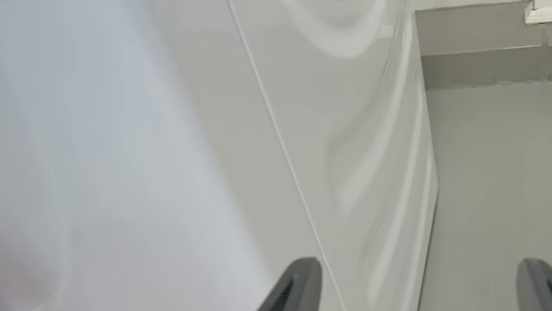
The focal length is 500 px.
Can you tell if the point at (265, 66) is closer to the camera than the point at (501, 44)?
yes
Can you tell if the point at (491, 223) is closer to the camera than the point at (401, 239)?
no
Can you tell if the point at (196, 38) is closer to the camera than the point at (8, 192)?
yes
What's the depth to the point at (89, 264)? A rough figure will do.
28 centimetres
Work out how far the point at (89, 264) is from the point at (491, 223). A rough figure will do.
51 centimetres
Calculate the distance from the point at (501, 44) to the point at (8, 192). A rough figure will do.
82 centimetres
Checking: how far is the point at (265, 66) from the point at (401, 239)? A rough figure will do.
29 centimetres
